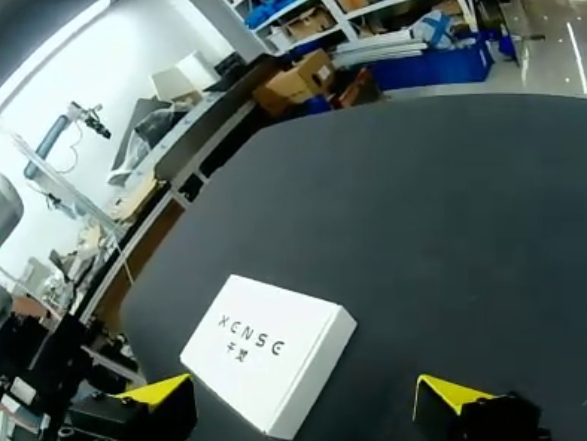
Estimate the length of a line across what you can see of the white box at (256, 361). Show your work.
True size ~ 14.5 cm
Edges: (231, 405), (298, 293)
Apparent size = sqrt((298 - 231)**2 + (405 - 293)**2) = 131 px
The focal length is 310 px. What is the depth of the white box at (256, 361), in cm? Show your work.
Depth = focal length * true size / apparent size = 310 * 14.5 / 131 = 34.3 cm
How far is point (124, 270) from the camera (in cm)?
145.1
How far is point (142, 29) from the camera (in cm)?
242.5
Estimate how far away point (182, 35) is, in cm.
272.6
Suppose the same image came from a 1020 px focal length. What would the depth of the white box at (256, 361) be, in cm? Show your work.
Depth = focal length * true size / apparent size = 1020 * 14.5 / 131 = 112.9 cm
